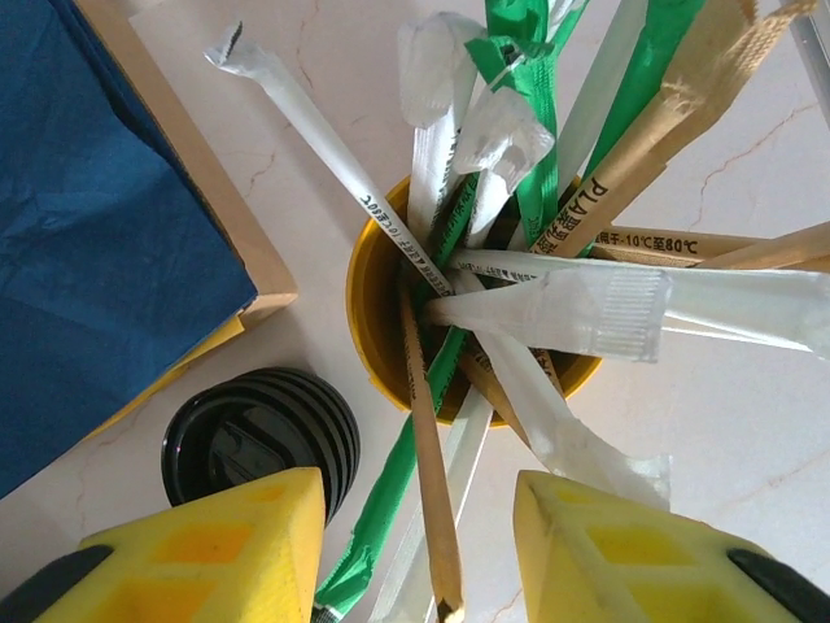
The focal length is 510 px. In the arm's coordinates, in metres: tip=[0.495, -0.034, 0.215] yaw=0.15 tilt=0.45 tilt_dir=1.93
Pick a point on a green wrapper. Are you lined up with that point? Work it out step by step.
Green wrapper: at (383, 513)
Going straight down, the gripper lands at: (442, 403)
Error right in the image ≈ -0.013 m
Error up in the image ≈ -0.022 m
Image right, in the arm's axes = (cos(yaw), sin(yaw)) = (cos(0.15), sin(0.15)) = (0.989, 0.149)
Image up, in the arm's axes = (-sin(yaw), cos(yaw)) = (-0.149, 0.989)
Move = error right × image right + error up × image up = -0.013 × (0.989, 0.149) + (-0.022) × (-0.149, 0.989) = (-0.010, -0.024) m
Goal = tip + move = (0.495, -0.034) + (-0.010, -0.024) = (0.485, -0.058) m
Length of the move = √((-0.010)² + (-0.024)²) = 0.026 m
Lined up (within 0.02 m)? 0.026 ≥ 0.02, so no
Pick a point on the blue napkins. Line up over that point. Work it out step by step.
Blue napkins: at (91, 221)
Going straight down, the gripper lands at: (442, 403)
Error right in the image ≈ -0.170 m
Error up in the image ≈ 0.072 m
Image right, in the arm's axes = (cos(yaw), sin(yaw)) = (cos(0.15), sin(0.15)) = (0.989, 0.149)
Image up, in the arm's axes = (-sin(yaw), cos(yaw)) = (-0.149, 0.989)
Move = error right × image right + error up × image up = -0.170 × (0.989, 0.149) + 0.072 × (-0.149, 0.989) = (-0.179, 0.046) m
Goal = tip + move = (0.495, -0.034) + (-0.179, 0.046) = (0.316, 0.012) m
Length of the move = √((-0.179)² + 0.046²) = 0.185 m
Lined up already (within 0.02 m)? 0.185 ≥ 0.02, so no
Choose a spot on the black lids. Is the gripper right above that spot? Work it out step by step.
Black lids: at (260, 435)
Going straight down, the gripper lands at: (442, 403)
Error right in the image ≈ -0.094 m
Error up in the image ≈ -0.032 m
Image right, in the arm's axes = (cos(yaw), sin(yaw)) = (cos(0.15), sin(0.15)) = (0.989, 0.149)
Image up, in the arm's axes = (-sin(yaw), cos(yaw)) = (-0.149, 0.989)
Move = error right × image right + error up × image up = -0.094 × (0.989, 0.149) + (-0.032) × (-0.149, 0.989) = (-0.088, -0.046) m
Goal = tip + move = (0.495, -0.034) + (-0.088, -0.046) = (0.407, -0.080) m
Length of the move = √((-0.088)² + (-0.046)²) = 0.099 m
Lined up (within 0.02 m)? 0.099 ≥ 0.02, so no
